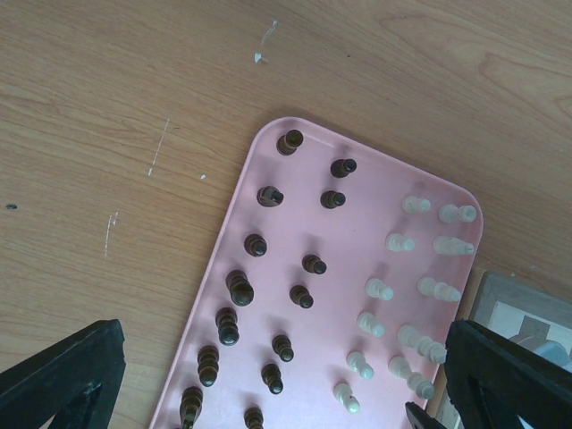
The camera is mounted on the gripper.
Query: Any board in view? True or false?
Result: true
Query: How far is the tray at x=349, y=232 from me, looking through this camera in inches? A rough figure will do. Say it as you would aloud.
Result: twelve inches
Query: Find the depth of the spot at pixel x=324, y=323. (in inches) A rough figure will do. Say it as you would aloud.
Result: twelve inches
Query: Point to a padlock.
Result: padlock not visible
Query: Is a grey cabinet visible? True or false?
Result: false
